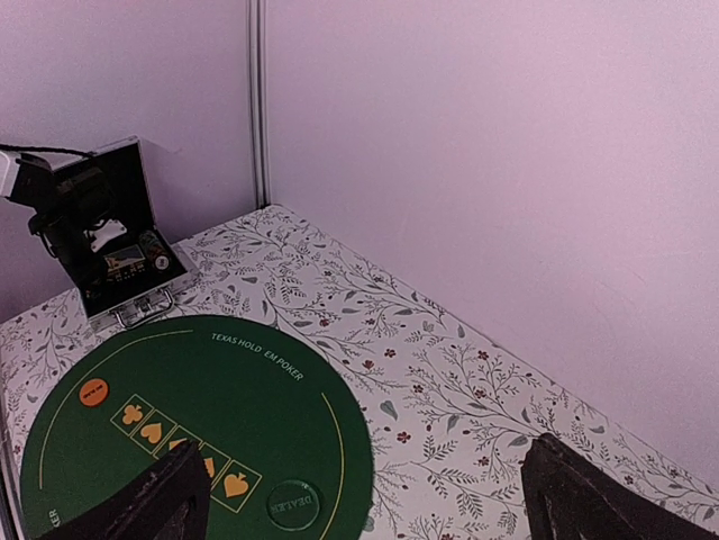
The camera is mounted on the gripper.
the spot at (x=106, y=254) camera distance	0.663 metres
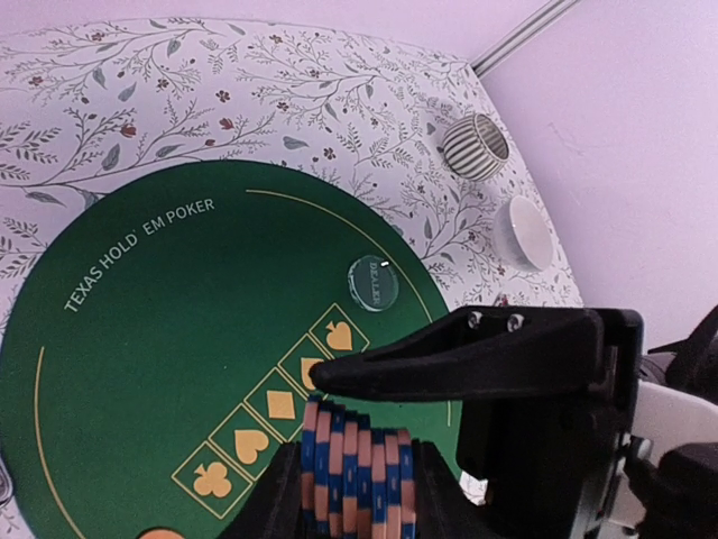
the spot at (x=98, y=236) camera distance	0.271 metres
